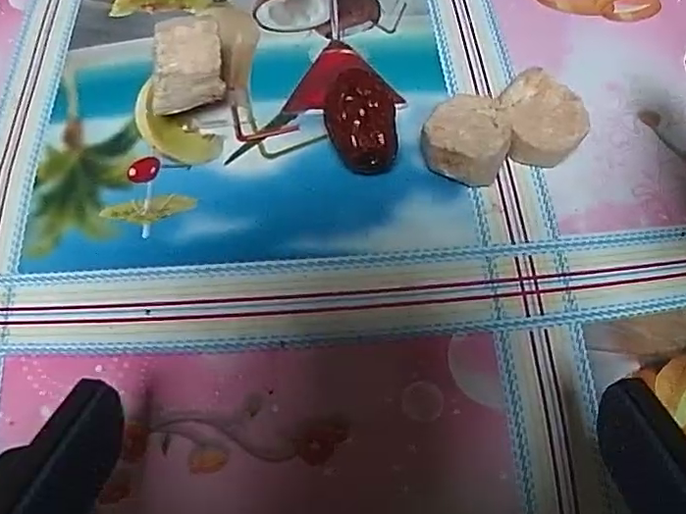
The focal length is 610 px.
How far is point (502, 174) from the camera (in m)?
0.159
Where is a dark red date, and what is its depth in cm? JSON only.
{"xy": [361, 111], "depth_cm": 15.3}
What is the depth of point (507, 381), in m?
0.132
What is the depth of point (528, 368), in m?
0.134
